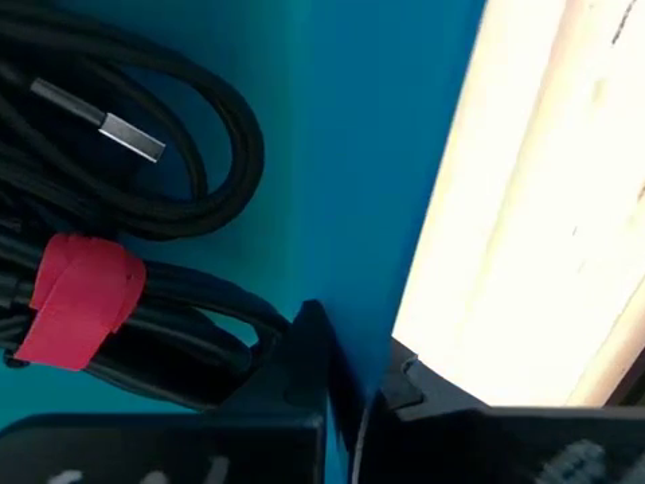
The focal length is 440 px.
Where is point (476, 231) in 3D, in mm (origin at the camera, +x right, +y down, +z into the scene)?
(59, -4, 173)

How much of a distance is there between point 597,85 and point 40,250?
0.565ft

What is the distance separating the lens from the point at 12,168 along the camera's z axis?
7.9cm

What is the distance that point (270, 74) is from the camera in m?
0.11

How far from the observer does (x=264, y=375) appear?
67 millimetres

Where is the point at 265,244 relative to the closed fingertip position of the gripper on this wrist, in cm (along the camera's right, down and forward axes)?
(-2.0, -1.9, 2.2)

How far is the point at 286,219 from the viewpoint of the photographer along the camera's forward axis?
0.421 feet

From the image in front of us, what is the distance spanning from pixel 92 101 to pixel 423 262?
12.8 cm

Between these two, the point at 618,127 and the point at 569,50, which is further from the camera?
the point at 618,127

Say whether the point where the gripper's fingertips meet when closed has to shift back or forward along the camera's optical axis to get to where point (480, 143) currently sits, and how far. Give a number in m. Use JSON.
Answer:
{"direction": "forward", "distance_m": 0.041}

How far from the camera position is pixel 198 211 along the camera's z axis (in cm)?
9.8

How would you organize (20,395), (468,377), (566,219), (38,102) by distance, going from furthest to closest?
1. (468,377)
2. (566,219)
3. (20,395)
4. (38,102)

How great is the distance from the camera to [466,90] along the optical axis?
5.44 inches

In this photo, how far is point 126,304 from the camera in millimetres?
88

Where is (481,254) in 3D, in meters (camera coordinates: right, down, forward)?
(0.064, 0.005, 0.181)

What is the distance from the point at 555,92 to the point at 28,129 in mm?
152

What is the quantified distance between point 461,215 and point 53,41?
0.14 meters

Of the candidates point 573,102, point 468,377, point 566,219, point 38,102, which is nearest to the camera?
point 38,102

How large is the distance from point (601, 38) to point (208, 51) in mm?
123

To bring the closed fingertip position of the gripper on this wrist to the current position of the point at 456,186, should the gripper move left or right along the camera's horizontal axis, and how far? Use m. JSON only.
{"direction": "right", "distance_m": 0.045}

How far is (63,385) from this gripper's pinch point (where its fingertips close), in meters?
0.09

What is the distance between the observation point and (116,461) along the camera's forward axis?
0.03 m

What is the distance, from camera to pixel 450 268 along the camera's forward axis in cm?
18.1

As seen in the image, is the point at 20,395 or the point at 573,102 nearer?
the point at 20,395

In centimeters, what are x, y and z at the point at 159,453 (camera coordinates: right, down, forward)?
(-1.3, 1.7, 3.4)

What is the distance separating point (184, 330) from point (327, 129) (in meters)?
0.06

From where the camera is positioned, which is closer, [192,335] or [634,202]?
[192,335]
